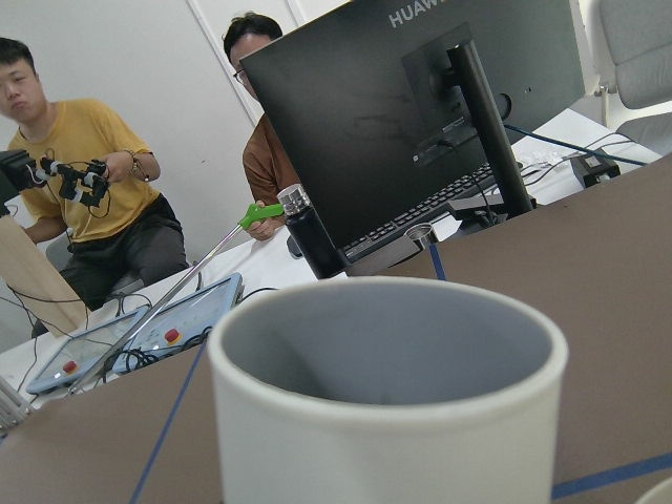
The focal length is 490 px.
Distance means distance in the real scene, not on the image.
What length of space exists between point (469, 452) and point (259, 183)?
5.294ft

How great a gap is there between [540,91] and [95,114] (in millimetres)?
1633

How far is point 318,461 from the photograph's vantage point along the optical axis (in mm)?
95

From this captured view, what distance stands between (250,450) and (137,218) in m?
1.931

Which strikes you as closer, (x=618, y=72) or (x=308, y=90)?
(x=308, y=90)

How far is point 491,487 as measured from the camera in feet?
0.326

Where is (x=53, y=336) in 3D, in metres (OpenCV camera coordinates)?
(-0.937, 0.284, 1.598)

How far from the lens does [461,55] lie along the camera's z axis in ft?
2.155

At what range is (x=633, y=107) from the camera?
166.7 centimetres

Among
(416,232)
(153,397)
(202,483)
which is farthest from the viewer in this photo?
(416,232)

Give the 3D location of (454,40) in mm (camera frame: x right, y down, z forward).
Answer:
(173, -312, 721)

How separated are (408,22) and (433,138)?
17.1 centimetres

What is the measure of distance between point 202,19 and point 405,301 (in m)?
2.534

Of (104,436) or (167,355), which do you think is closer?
(104,436)

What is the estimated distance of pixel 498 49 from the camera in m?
0.755

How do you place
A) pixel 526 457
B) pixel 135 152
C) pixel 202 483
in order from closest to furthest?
pixel 526 457 < pixel 202 483 < pixel 135 152

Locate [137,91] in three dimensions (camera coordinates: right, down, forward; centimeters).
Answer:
(-101.4, -80.3, 245.6)

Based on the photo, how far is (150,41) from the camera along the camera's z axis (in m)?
2.356

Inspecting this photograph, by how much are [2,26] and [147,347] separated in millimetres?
2112

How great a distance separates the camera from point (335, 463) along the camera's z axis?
9.4cm

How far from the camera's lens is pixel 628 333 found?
0.424 metres

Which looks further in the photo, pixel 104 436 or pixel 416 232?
pixel 416 232

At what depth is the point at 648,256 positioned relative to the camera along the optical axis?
1.604ft
